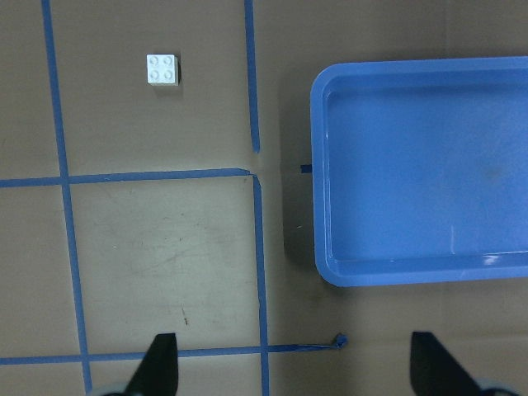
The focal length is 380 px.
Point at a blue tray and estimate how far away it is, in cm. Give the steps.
Pixel: (421, 140)
Edge pixels: (418, 61), (425, 282)
Span in pixels = √((425 − 418)² + (282 − 61)²) = 221 px
Actual span ≈ 26.3 cm
Distance = focal length × actual span / span in pixels = 380 × 26.3 / 221 = 45.2 cm
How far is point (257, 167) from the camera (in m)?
0.482
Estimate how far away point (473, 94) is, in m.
0.473
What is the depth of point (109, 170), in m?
0.480
